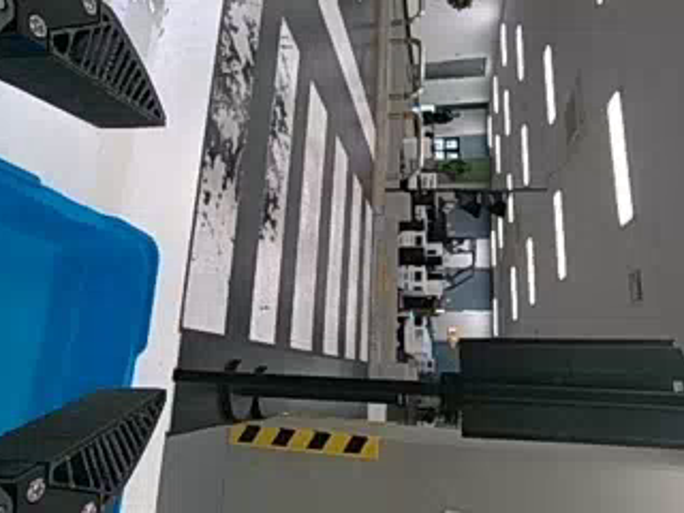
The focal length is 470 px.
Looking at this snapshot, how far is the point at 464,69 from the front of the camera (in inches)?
311.56

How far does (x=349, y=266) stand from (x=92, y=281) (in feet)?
16.070

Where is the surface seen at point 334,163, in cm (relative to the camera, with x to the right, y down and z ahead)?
(-7.9, -94.8, 472.4)

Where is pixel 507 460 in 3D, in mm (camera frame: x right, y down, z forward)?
(740, 914, 2082)

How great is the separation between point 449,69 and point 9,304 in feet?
27.961

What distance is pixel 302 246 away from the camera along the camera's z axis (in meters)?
3.701

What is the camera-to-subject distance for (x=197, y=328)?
2.142m

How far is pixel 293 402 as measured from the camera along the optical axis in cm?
340.3

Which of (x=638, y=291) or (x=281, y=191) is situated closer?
(x=281, y=191)

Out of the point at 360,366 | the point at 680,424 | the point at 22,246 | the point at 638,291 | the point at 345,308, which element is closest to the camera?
the point at 22,246

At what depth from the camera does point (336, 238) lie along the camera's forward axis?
476.2cm

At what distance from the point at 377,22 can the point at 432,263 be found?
388.2cm

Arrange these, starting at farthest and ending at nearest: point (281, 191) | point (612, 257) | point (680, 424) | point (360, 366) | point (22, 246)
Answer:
point (360, 366) > point (612, 257) > point (281, 191) > point (680, 424) > point (22, 246)

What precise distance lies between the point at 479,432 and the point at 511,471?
2.190 ft

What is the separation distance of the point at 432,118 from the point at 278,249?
18.124 ft

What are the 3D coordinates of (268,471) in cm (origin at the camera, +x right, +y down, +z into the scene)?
(-37.4, 108.6, 233.1)

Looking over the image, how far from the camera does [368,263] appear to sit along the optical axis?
6638mm

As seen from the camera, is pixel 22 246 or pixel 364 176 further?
pixel 364 176

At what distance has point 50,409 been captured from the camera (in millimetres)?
440

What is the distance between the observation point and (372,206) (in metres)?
6.851

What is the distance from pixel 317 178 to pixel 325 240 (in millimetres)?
603

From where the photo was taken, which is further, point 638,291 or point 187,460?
point 638,291

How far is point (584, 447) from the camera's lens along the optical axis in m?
2.181
